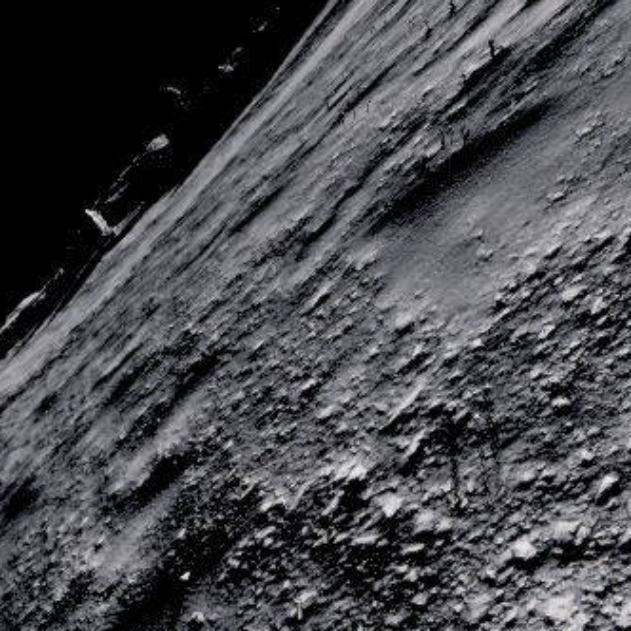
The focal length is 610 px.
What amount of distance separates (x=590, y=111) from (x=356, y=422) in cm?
162

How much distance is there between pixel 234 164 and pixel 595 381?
1367 cm

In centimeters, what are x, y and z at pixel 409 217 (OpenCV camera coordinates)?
(53, -51, 339)

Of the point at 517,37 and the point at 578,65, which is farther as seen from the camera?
the point at 517,37

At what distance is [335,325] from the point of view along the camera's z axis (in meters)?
3.19

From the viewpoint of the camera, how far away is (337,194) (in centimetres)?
494

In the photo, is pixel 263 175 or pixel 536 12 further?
pixel 263 175

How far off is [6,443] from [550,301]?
38.8 feet

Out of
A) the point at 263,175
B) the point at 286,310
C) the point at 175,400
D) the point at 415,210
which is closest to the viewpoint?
the point at 415,210

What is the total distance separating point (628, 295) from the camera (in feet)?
5.34

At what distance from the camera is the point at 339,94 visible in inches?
337

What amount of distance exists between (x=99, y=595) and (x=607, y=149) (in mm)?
3261

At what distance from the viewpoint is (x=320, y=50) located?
68.5ft

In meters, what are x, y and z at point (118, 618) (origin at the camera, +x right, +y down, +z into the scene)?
(-0.94, 1.46, 2.89)

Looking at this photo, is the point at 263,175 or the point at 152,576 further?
the point at 263,175

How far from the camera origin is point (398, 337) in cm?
256

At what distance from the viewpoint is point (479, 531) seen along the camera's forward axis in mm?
1466

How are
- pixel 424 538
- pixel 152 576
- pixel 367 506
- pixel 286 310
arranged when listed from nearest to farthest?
pixel 424 538 → pixel 367 506 → pixel 152 576 → pixel 286 310

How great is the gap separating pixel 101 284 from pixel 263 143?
17000 mm

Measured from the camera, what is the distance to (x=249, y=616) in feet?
6.65

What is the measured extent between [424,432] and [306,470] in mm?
649

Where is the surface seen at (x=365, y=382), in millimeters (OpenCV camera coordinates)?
(216, 288, 2509)

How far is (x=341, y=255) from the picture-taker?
3885 millimetres
